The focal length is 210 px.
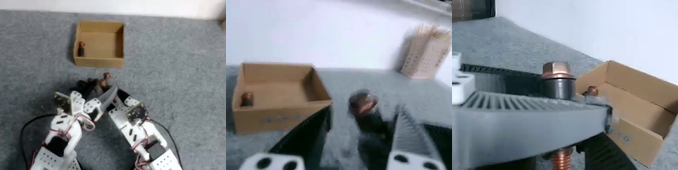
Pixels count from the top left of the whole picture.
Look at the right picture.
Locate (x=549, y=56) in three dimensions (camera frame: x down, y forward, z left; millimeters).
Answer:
(-73, 535, 39)

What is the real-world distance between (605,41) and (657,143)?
0.310 meters

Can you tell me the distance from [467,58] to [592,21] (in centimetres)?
29.7

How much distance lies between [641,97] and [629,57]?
0.402 ft

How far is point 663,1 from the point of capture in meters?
0.399

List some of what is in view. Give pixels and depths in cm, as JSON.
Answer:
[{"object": "black sleeve", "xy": [556, 87], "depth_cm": 11.0}]

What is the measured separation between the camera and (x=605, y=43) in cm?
50.5

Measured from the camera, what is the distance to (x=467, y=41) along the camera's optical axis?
552 mm

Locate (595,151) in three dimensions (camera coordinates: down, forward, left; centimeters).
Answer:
(3.1, 9.8, -1.4)

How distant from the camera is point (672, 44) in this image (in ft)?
1.362

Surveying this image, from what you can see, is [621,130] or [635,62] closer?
[621,130]

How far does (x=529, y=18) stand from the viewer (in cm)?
64.1

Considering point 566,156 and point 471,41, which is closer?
point 566,156

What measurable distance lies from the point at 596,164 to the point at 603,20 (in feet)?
1.467

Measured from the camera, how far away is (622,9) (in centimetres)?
45.4

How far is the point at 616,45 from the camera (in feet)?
1.607

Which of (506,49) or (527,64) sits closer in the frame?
(527,64)

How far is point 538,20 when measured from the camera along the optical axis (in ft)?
2.032
